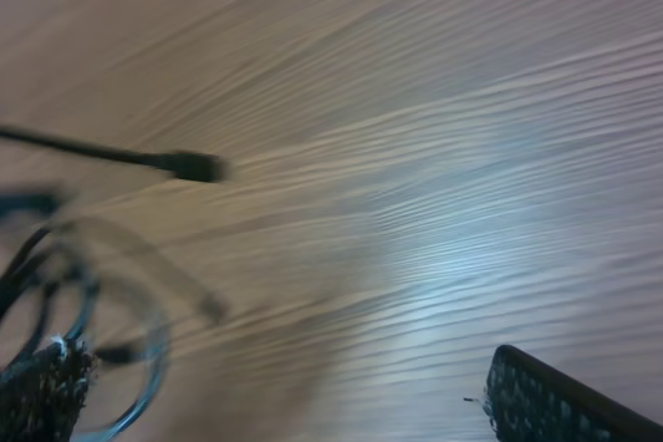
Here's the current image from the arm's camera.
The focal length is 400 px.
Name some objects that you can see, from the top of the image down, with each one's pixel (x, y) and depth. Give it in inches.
black cable: [80, 273]; 21.2 in
black cable: [50, 289]; 22.0 in
black cable: [154, 344]; 18.1 in

